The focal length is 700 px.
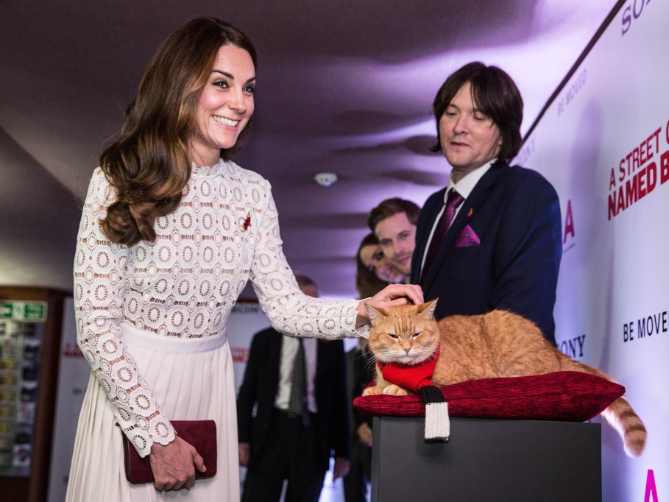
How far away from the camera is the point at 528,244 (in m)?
2.11

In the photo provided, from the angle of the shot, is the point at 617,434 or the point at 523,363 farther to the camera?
the point at 617,434

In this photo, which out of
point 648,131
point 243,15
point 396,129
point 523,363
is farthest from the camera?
point 396,129

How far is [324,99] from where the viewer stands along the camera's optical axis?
4336 mm

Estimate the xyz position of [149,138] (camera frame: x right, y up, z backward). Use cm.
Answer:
(-45, 27, -168)

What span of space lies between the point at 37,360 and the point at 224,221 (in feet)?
33.3

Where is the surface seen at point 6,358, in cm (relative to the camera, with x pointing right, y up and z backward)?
(-502, -165, -1063)

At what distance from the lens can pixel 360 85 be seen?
414 cm

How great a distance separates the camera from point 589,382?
58.1 inches

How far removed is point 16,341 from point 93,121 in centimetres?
720

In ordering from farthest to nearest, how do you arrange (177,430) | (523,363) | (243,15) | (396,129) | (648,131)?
(396,129) → (243,15) → (648,131) → (523,363) → (177,430)

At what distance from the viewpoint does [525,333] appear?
1905 millimetres

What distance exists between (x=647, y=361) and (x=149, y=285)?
1674 mm

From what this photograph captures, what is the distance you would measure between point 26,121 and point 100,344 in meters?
3.74

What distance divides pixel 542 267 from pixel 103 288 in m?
1.25

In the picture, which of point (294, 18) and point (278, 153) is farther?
point (278, 153)

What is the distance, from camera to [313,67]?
395 centimetres

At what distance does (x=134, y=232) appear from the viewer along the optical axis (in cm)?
157

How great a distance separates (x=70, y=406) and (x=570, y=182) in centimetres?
943

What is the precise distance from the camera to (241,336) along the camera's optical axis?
36.2 feet

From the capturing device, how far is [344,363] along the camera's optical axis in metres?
4.81

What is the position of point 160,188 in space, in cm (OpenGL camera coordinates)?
(-41, 15, -161)

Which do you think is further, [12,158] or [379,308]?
[12,158]
